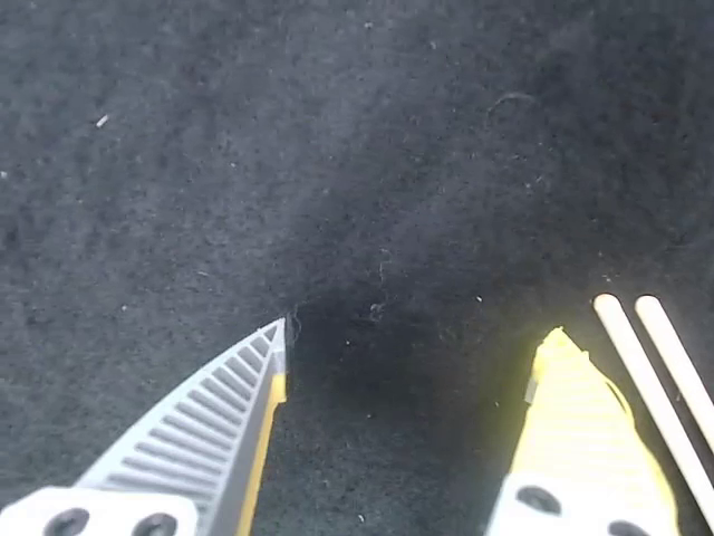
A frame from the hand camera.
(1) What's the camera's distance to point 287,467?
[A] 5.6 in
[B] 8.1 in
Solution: A
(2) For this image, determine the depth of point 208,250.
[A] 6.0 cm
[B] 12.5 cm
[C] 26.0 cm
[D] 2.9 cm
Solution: B
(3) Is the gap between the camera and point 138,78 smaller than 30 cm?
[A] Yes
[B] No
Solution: A
